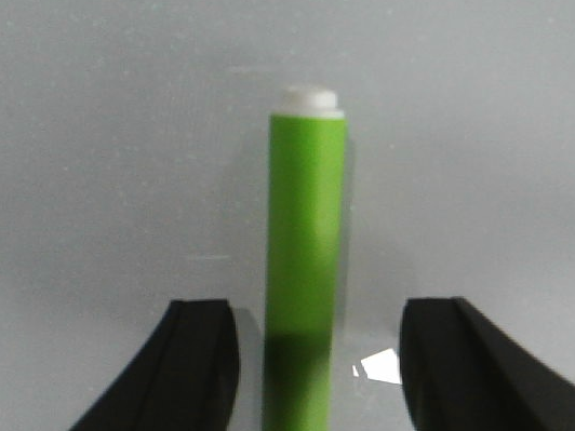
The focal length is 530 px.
Length of the straight line joining the point at column 422, row 69 and the point at column 67, row 373 in centimeters? Digits only.
10.9
what is distance of the point at column 19, row 77 to the camera
Use centimeters. Digits only.
11.8
Estimate the real-world distance between the point at column 81, row 368 and the point at column 19, row 77. Use centimeters. Digits only.
6.9
Compute the depth of the point at column 277, row 427 in camera coordinates. Use centimeters. Digits only.
12.0
How far away does the point at column 67, row 373 sit from the point where this was shot in centimeters? Digits only.
13.3
